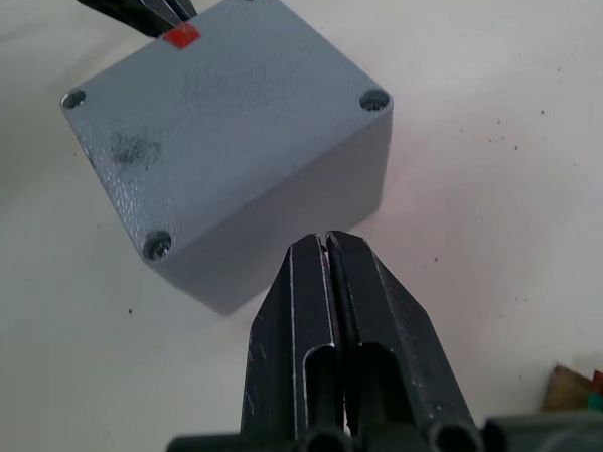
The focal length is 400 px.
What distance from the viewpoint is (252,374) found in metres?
0.062

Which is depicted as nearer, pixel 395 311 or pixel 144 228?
pixel 395 311

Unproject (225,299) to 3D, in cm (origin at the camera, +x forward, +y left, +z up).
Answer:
(12.5, 2.4, -2.3)

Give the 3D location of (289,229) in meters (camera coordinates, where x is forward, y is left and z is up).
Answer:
(0.113, 0.004, -0.001)

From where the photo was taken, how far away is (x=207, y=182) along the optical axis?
9.7cm

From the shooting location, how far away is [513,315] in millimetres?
127

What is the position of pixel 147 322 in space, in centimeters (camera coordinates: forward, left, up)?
(14.3, 5.7, -3.6)

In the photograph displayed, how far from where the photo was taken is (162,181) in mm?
99

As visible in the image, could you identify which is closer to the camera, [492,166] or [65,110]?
[65,110]

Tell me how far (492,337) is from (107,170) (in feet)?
0.410

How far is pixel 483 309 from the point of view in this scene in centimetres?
12.8

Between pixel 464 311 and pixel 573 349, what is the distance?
3.3cm

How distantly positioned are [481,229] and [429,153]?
35 mm

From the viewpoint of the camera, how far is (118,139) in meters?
0.107

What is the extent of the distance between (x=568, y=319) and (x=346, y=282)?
0.091 metres

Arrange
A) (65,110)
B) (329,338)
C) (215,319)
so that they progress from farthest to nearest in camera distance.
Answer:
(215,319)
(65,110)
(329,338)

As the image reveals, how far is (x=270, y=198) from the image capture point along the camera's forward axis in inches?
3.78

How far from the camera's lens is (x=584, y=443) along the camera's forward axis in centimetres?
4.7

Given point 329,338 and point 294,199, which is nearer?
point 329,338

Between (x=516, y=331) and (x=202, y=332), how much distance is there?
10.5cm

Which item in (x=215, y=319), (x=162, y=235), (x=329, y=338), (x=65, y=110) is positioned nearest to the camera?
(x=329, y=338)

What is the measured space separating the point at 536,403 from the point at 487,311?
0.095 feet

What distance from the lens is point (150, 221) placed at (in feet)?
0.309
